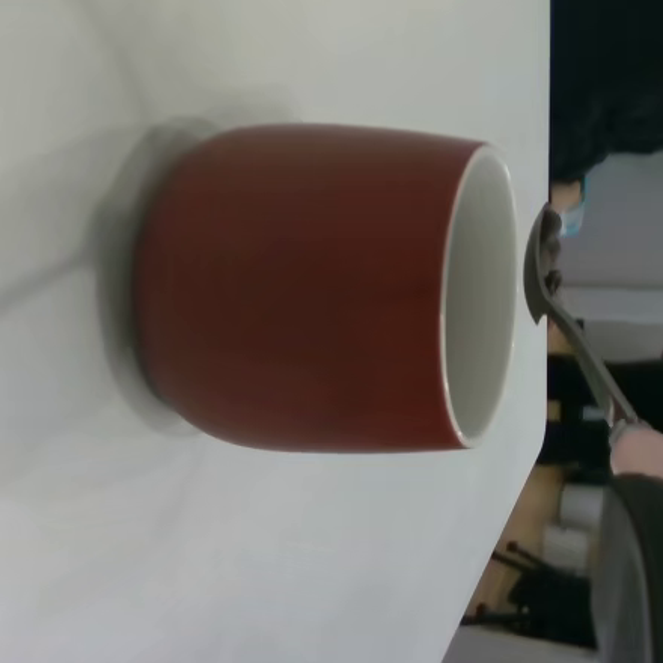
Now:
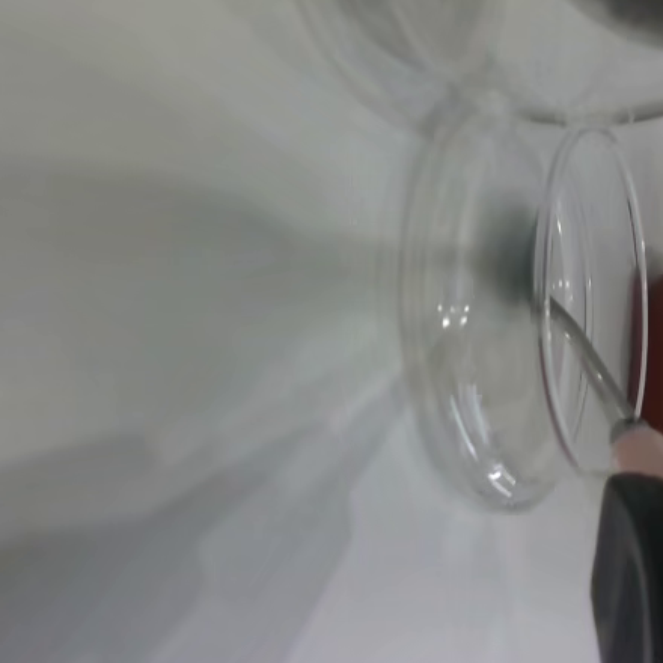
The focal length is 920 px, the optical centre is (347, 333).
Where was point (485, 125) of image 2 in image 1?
out of view
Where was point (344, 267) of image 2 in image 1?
out of view
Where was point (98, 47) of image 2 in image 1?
out of view
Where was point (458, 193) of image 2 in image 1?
out of view
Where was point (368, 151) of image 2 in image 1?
out of view
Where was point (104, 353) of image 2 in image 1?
out of view
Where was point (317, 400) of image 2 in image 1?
out of view
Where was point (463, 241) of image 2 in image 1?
out of view
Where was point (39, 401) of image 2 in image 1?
out of view
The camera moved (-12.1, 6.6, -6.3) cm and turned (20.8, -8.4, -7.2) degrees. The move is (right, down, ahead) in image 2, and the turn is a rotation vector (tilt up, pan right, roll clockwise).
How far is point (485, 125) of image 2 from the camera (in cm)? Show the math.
Same point in image 1: out of view, so can't triangulate
Depth by eye ≈ 20.5 cm
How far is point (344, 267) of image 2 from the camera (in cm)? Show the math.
Same point in image 1: out of view, so can't triangulate
Depth by eye ≈ 15.8 cm
